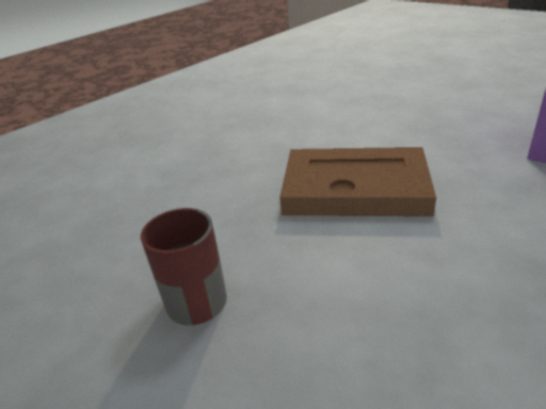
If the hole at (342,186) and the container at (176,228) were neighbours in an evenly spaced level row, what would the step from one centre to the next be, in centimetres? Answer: 18
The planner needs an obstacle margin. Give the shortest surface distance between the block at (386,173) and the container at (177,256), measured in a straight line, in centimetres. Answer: 10
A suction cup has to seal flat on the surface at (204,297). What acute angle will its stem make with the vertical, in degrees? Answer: 89
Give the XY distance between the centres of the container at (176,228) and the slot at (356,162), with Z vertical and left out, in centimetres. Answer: 22
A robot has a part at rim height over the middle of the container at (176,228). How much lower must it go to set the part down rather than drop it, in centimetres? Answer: 7
